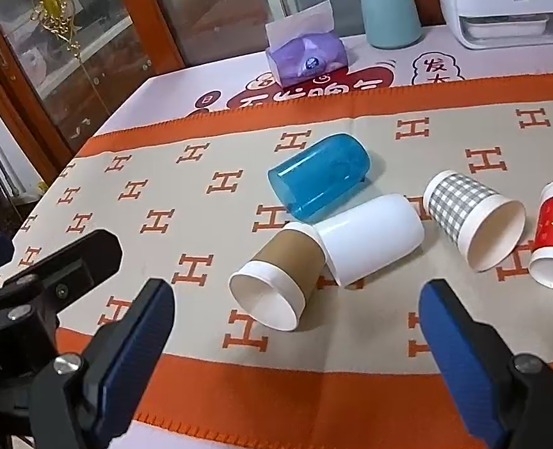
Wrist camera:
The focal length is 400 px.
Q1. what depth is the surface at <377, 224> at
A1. 33.9 centimetres

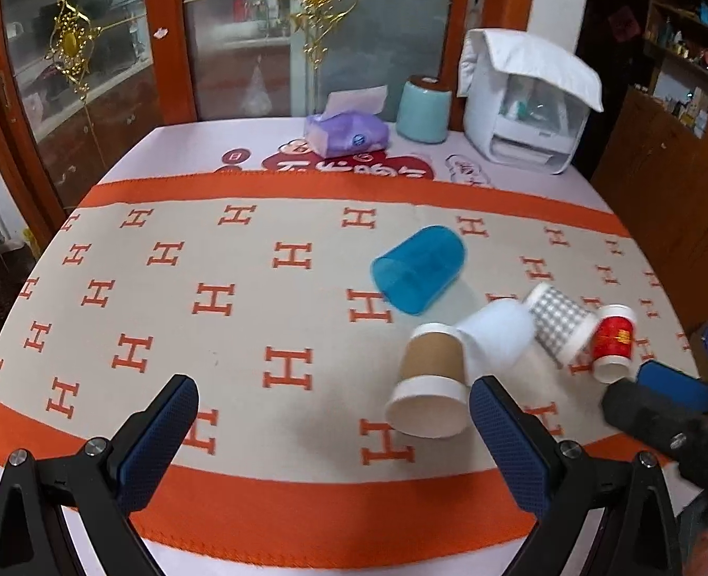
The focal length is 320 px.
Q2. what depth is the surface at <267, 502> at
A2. 21.5 centimetres

